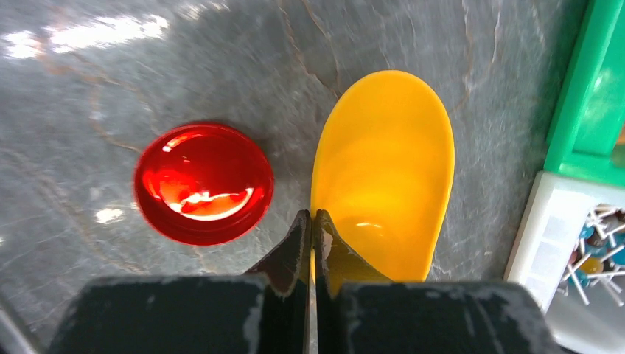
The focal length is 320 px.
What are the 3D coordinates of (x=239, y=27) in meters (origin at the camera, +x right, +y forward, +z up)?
(-0.035, 0.143, 0.068)

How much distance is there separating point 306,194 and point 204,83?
0.263ft

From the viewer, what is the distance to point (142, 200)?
0.153 meters

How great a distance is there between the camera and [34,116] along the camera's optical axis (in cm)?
13.4

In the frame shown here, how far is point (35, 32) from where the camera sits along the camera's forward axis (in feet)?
0.406

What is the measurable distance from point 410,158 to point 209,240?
0.373 ft

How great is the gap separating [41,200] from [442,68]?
0.214m

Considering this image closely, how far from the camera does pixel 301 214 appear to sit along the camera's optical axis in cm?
13.8

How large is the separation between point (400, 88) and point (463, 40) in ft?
0.201

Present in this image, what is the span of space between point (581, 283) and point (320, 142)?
248mm

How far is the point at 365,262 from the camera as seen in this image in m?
0.088

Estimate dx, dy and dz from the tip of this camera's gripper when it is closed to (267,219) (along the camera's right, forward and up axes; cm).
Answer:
(-2.7, 3.5, -0.5)

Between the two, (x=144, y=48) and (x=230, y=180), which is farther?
(x=230, y=180)

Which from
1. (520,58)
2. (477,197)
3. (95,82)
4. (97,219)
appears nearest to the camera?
(95,82)

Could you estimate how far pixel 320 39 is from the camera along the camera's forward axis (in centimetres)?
15.5

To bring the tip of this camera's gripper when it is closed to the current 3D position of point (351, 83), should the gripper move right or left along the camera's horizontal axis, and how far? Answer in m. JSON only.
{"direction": "right", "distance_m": 0.020}

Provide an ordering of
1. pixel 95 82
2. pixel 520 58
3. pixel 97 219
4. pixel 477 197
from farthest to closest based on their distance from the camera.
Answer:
pixel 477 197 > pixel 520 58 > pixel 97 219 > pixel 95 82

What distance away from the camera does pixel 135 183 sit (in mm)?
151

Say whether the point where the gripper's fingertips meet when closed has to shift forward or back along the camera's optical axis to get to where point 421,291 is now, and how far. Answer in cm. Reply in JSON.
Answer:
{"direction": "back", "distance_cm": 11.6}

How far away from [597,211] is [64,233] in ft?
1.088

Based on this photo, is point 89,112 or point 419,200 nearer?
point 89,112

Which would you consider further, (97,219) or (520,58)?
(520,58)

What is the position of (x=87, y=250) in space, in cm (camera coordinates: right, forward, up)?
(-11.8, 16.1, -3.7)

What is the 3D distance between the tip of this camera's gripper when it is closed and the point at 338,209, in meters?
0.029

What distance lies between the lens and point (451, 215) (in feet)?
0.737

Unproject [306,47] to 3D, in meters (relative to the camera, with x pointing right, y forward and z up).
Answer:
(-0.005, 0.154, 0.063)

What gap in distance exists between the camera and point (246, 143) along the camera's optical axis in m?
0.159
